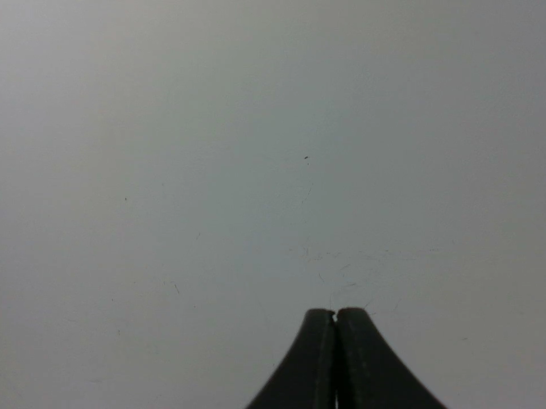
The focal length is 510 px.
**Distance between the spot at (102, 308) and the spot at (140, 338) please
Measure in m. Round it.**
0.07 meters.

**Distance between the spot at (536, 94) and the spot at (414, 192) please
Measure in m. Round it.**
0.15 meters.

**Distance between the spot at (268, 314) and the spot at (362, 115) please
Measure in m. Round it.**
0.27 meters.

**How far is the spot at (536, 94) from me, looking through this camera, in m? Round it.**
0.50 meters.

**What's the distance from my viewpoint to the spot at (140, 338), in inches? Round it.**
28 inches.

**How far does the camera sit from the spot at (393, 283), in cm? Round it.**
58 centimeters.

